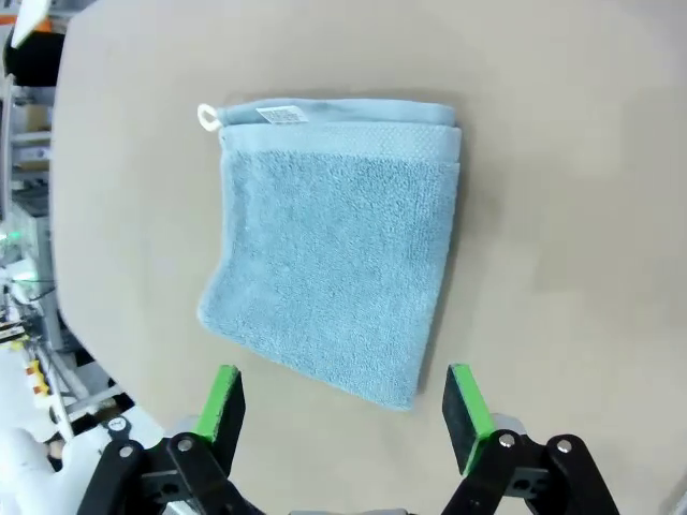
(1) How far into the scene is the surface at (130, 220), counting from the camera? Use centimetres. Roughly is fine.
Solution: Approx. 40 centimetres
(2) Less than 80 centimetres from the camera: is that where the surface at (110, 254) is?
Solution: Yes
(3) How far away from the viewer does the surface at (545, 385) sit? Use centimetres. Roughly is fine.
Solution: Approx. 20 centimetres
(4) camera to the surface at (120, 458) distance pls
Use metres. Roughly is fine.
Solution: Approx. 0.08 metres
